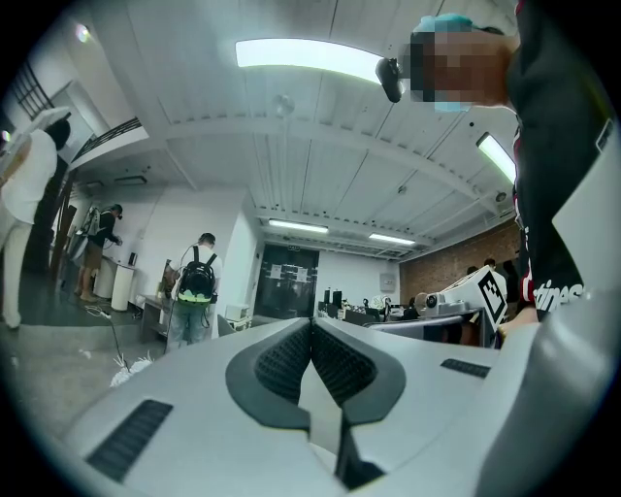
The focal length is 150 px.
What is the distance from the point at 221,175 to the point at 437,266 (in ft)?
19.780

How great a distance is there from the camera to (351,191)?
2.572 m

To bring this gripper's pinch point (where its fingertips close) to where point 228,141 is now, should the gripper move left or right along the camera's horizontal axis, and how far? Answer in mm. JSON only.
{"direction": "left", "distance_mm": 1169}

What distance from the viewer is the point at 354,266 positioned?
4917 millimetres

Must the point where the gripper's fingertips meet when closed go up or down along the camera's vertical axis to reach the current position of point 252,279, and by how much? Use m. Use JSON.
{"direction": "down", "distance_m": 0.962}

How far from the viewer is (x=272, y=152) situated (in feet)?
6.225

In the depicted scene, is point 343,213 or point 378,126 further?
point 343,213

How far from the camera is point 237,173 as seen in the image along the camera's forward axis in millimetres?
2292

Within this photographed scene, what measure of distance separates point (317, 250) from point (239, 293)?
290.8 cm

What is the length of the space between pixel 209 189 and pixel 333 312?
353.7cm

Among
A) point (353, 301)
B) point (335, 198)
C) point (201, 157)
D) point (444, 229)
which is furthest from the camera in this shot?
point (353, 301)

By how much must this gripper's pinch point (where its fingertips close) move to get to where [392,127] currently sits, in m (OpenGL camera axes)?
(0.980, 1.485, -1.223)

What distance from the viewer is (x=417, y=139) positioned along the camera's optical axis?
138.0cm

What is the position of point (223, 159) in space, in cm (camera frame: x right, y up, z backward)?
(-140.2, 141.7, -197.6)

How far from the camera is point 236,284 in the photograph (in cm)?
271.2

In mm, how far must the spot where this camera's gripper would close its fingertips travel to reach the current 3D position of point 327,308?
3413

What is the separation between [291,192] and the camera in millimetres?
2758

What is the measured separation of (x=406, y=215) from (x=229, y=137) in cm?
375.7

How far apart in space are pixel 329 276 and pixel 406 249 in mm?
2754

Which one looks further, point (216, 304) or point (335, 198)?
point (335, 198)

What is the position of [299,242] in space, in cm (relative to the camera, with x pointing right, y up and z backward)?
(-35.1, 14.8, -476.4)

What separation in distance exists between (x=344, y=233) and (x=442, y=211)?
2627mm

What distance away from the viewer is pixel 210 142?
5.357ft

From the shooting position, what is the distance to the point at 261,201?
3103 millimetres

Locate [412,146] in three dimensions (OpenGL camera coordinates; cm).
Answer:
(137.0, 134.4, -148.9)

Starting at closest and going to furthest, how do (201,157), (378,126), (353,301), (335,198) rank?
(378,126) → (201,157) → (335,198) → (353,301)

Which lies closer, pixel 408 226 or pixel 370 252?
pixel 408 226
